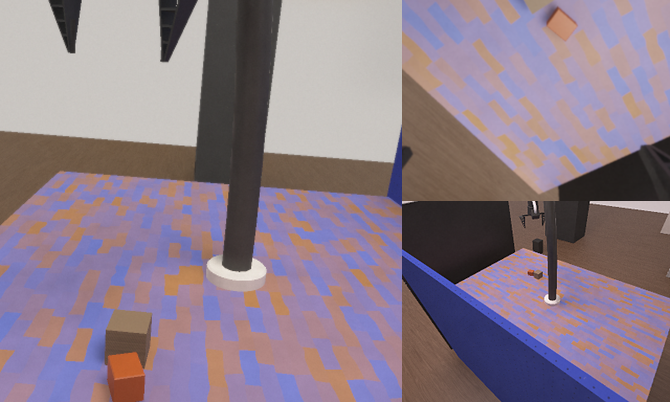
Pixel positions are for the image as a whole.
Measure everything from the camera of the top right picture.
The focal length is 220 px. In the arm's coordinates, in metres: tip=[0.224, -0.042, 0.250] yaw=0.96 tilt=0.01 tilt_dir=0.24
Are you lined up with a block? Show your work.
Block: pixel (561, 23)
Where the gripper would land: (540, 17)
Offset right in the image ≈ 0.032 m
Offset up in the image ≈ -0.003 m
Image right, in the arm's axes = (cos(yaw), sin(yaw)) = (cos(0.96), sin(0.96)) = (0.574, 0.819)
Image up, in the arm's axes = (-sin(yaw), cos(yaw)) = (-0.819, 0.574)
Move = offset right × image right + offset up × image up = 0.032 × (0.574, 0.819) + (-0.003) × (-0.819, 0.574) = (0.021, 0.024) m
Target = tip + move = (0.224, -0.042) + (0.021, 0.024) = (0.245, -0.018) m
Length of the move = √(0.021² + 0.024²) = 0.032 m
Lined up (within 0.02 m)? 0.032 ≥ 0.02, so no
